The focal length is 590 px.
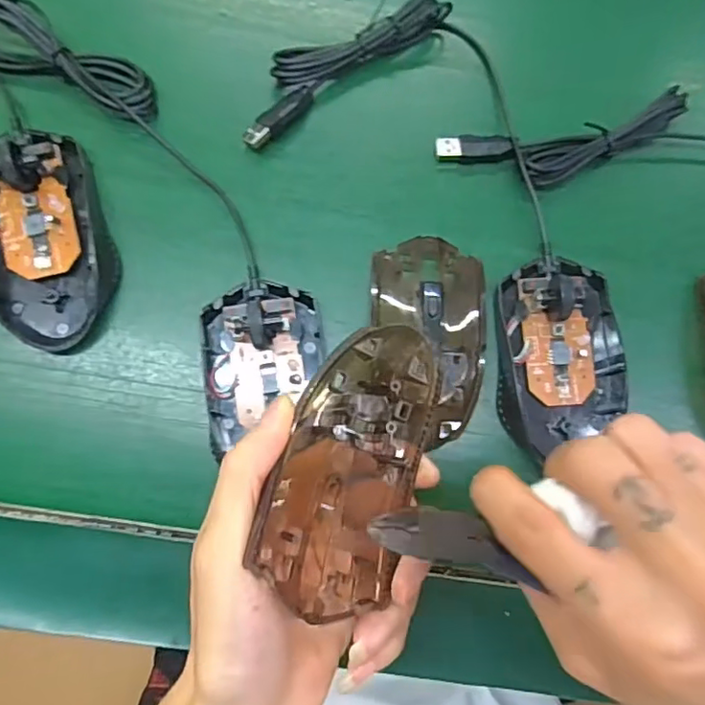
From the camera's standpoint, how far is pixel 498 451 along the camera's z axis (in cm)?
30.6

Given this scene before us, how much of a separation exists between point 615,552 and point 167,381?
226 millimetres

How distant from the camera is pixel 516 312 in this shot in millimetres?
316

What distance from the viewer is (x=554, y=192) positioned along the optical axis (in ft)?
1.106

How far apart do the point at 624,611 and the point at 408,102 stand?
0.287m

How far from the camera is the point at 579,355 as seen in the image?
30.8 cm

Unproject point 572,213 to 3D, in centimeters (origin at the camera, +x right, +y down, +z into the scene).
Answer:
(12.8, -8.1, 33.6)

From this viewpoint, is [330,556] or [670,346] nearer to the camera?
[330,556]

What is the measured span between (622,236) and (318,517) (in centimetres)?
23.3

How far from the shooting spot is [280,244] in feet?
1.047

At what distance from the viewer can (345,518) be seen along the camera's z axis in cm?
23.7

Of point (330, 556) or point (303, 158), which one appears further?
point (303, 158)

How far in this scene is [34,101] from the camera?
1.094 feet

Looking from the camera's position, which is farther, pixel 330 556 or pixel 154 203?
pixel 154 203

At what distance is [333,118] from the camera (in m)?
0.341

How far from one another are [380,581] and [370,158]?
0.227 metres

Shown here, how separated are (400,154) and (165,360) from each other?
0.567 feet

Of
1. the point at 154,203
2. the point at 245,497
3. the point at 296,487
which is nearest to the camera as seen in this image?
the point at 245,497

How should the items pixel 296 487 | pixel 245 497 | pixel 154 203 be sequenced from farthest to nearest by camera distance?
pixel 154 203 → pixel 296 487 → pixel 245 497

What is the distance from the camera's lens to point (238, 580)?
20.2 cm

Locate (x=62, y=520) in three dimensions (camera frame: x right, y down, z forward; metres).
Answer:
(-0.144, 0.084, 0.303)

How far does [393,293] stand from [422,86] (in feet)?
0.438

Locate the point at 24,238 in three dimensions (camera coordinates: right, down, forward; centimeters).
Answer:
(-16.6, -5.8, 31.2)
